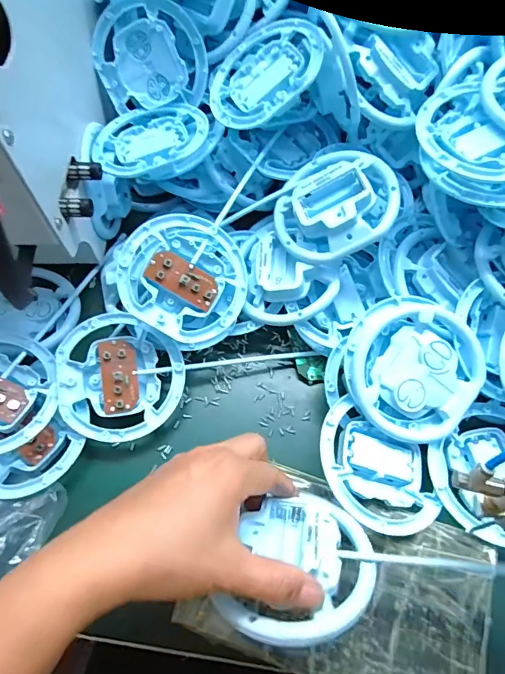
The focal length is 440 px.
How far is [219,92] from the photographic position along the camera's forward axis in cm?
40.5

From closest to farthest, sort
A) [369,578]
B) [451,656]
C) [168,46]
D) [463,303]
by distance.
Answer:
[369,578] < [451,656] < [463,303] < [168,46]

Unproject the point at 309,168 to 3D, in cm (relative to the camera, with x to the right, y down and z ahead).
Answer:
(5.1, -14.9, 39.1)

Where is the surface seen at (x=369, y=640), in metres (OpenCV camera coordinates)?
(0.077, 0.200, 0.292)

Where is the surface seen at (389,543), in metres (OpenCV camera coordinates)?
(0.098, 0.148, 0.317)

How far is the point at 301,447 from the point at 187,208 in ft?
0.904

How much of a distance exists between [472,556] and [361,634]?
9.5 centimetres

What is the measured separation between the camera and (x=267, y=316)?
0.387m

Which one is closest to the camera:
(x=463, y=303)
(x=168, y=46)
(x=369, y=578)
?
(x=369, y=578)

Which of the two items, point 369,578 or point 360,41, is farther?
point 360,41

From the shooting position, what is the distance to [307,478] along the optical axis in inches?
13.45

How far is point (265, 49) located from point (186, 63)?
76 millimetres

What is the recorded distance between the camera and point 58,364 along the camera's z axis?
0.362 m

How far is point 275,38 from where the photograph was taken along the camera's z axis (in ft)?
1.295

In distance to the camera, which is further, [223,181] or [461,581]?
[223,181]

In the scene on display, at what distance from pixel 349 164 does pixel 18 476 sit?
36.7 centimetres

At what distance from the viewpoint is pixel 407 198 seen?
423 mm

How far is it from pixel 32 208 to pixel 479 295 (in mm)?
354

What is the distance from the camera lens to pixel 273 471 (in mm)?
273

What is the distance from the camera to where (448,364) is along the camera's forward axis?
34.1 cm

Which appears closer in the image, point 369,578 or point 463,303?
point 369,578

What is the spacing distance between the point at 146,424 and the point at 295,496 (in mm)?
136

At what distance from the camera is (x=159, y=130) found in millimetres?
418
